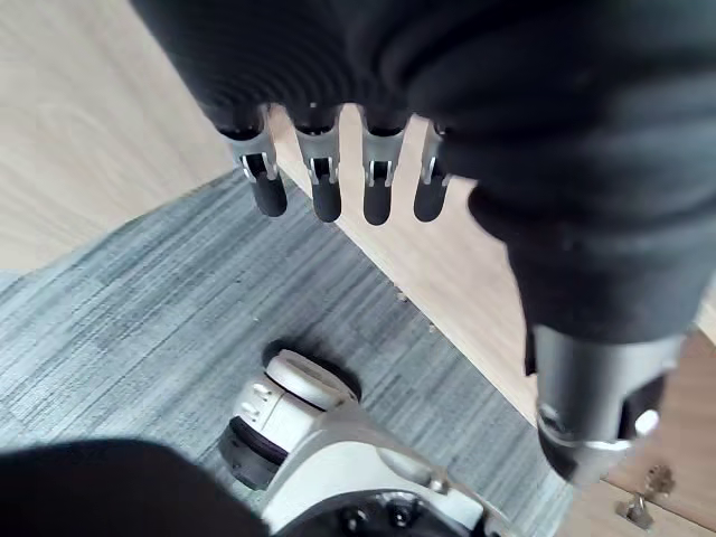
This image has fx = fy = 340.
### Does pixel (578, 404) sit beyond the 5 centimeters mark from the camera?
yes

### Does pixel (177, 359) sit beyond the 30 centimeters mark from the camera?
yes

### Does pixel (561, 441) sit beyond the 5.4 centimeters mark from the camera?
yes

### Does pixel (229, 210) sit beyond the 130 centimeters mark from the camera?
no

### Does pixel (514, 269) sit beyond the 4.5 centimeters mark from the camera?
yes

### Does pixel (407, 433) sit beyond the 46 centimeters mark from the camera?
yes

